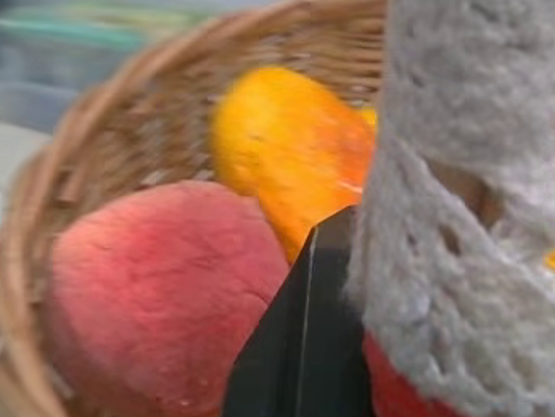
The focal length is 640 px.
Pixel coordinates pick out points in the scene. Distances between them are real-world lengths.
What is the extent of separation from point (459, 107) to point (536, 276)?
16mm

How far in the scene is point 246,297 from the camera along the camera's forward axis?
14.9 cm

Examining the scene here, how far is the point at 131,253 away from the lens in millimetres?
149

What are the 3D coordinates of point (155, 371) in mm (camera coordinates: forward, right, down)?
(140, -25, 34)

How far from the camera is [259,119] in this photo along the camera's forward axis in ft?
0.62

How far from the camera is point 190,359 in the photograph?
14.3 centimetres

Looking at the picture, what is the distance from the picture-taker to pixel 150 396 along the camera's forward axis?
0.14m

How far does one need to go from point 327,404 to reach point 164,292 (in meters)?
0.09

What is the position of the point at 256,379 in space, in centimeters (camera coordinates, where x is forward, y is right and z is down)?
(6.5, -0.2, 1.7)

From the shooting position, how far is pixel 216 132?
0.633ft

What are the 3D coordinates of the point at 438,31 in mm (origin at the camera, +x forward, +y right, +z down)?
(52, 14, -15)

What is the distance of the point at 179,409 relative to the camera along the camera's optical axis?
0.14 m

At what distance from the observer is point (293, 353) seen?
0.214ft

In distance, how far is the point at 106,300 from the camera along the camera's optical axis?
14.2 centimetres
